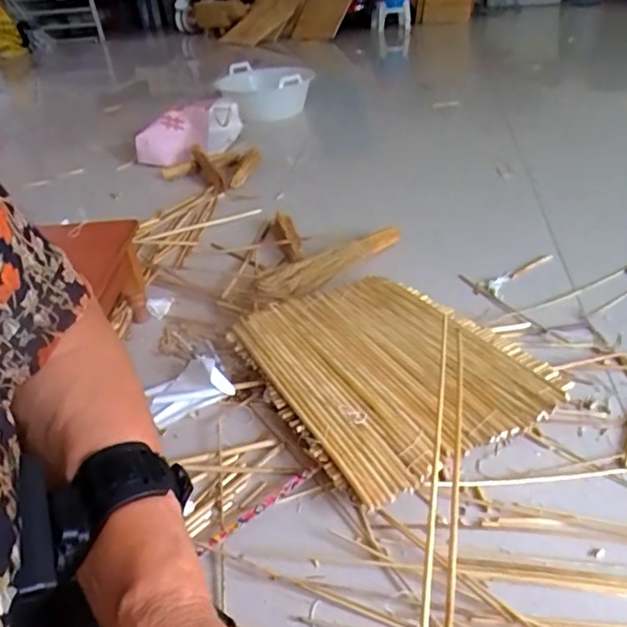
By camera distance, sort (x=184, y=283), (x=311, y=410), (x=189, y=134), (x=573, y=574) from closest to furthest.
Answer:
(x=573, y=574), (x=311, y=410), (x=184, y=283), (x=189, y=134)

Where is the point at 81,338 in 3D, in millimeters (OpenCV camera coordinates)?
(-139, 15, 332)

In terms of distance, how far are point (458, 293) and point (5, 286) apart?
3.372ft

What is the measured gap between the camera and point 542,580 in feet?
2.250

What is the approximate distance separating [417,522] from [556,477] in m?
0.220

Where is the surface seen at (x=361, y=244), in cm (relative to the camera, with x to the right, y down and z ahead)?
(11.0, -15.7, 126.1)

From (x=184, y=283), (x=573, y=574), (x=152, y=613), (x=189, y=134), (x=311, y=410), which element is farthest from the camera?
(x=189, y=134)

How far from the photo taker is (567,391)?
899mm

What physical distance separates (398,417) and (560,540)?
0.271 meters

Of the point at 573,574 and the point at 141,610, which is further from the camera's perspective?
the point at 573,574

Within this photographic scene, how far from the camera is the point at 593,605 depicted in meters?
0.659

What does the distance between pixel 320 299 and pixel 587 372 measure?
19.91 inches

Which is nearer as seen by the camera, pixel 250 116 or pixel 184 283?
pixel 184 283

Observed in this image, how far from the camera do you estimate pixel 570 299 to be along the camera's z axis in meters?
1.103

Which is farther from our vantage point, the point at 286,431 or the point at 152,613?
the point at 286,431

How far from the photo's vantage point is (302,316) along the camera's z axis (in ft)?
3.550

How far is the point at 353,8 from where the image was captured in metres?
2.262

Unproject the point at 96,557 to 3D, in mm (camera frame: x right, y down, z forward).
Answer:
(-100, 113, 256)

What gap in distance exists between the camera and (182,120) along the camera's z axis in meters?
1.841

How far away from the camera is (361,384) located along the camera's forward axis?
0.934m

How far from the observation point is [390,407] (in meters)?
0.882

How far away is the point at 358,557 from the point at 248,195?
112.8 centimetres

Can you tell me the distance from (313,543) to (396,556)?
0.113m
